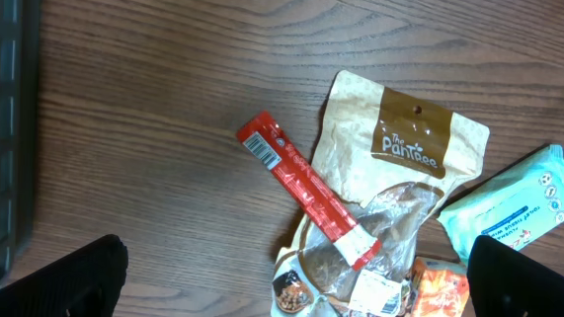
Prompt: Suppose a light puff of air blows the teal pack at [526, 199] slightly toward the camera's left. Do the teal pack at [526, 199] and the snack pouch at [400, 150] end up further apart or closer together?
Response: Closer together

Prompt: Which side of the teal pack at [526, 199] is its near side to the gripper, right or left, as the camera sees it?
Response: Left

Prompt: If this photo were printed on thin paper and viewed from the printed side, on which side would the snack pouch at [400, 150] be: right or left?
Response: Right

